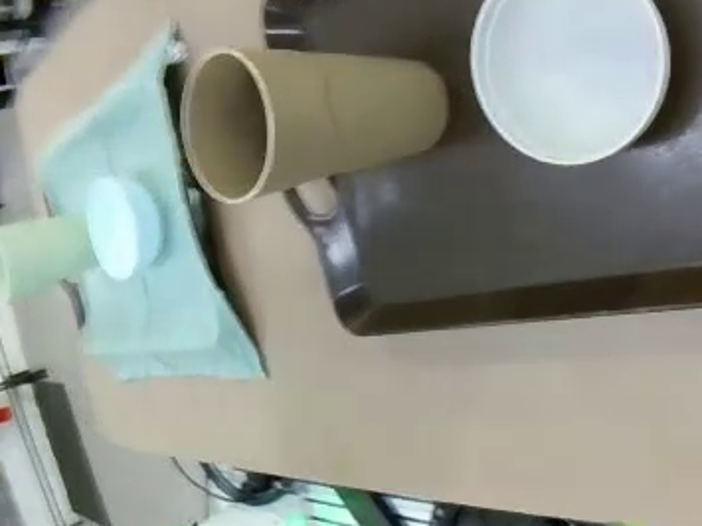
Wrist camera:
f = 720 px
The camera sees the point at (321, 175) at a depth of 16.5 in.
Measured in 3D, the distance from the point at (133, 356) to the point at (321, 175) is 22.9 in.
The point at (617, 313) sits 15.7 in from the camera.
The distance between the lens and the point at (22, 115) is 41.3 in.
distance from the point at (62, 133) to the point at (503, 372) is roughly 26.5 in
